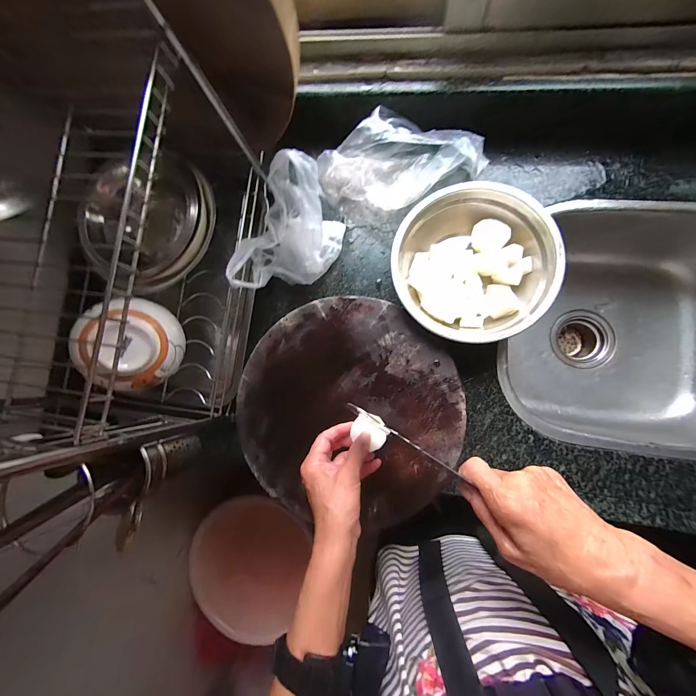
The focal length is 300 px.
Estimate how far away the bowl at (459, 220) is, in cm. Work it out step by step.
Edges: (390, 262), (565, 262)
True span ≈ 24.6 cm
Apparent span = 565 - 390 = 175 px
Distance from the camera = focal length × true span / apparent span = 300 × 24.6 / 175 = 42.2 cm
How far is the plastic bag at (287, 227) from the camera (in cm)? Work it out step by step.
Edges: (303, 151), (244, 287)
True span ≈ 21.2 cm
Apparent span = √((303 - 244)² + (287 - 151)²) = 148 px
Distance from the camera = focal length × true span / apparent span = 300 × 21.2 / 148 = 43.0 cm
